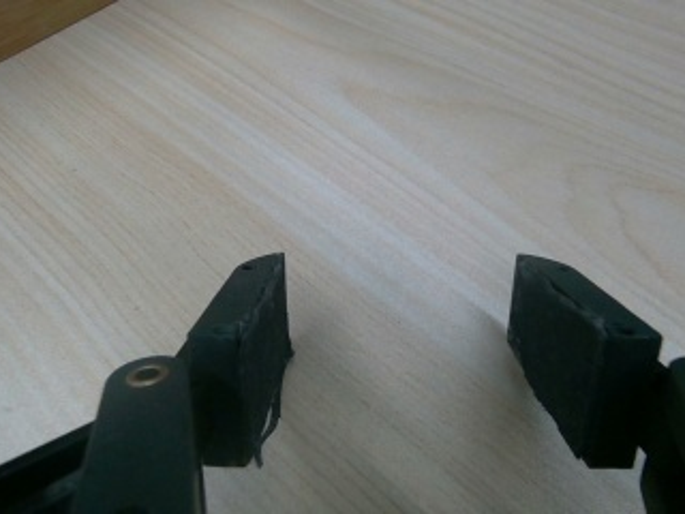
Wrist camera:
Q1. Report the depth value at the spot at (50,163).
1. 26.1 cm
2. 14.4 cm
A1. 2

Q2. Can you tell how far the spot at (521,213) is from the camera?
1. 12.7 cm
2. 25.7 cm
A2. 1

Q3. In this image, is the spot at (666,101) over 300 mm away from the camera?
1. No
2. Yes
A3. 1

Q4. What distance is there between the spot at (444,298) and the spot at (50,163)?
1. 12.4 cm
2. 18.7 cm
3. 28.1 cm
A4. 1

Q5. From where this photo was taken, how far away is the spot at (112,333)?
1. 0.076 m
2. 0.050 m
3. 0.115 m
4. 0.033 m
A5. 3

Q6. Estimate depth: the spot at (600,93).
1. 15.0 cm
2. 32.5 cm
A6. 1

